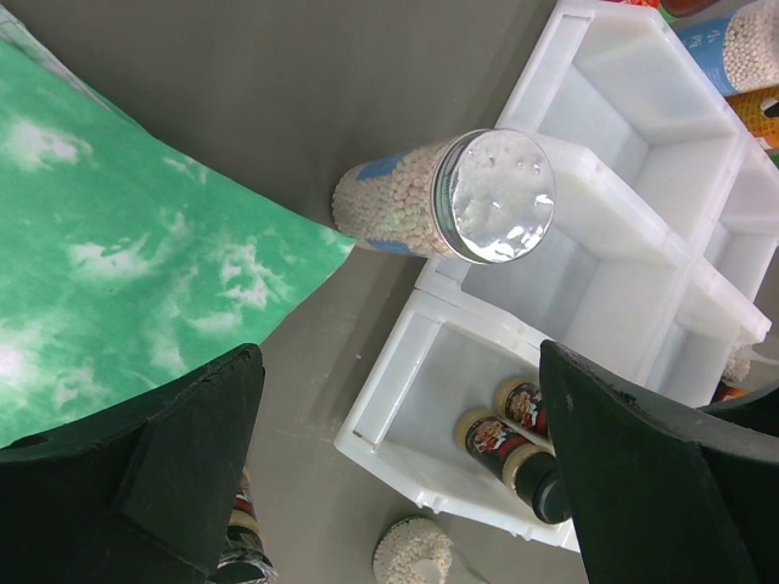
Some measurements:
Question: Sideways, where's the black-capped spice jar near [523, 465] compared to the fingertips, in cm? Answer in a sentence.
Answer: The lateral shift required before the jaws line up with the black-capped spice jar near [523, 465] is 8.4 centimeters right.

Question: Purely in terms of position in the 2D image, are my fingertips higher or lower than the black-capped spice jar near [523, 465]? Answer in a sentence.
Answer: The fingertips are higher in the 2D image.

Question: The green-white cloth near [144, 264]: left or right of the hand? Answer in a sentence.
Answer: The lateral correction needed for the green-white cloth near [144, 264] is to the left.

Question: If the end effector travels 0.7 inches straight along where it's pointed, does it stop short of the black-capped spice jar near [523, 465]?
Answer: yes

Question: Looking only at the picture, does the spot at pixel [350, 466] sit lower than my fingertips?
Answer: Yes.

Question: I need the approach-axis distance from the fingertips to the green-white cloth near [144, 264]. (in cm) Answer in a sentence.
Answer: The gripper's remaining advance to be level with the green-white cloth near [144, 264] is 9.1 centimeters.

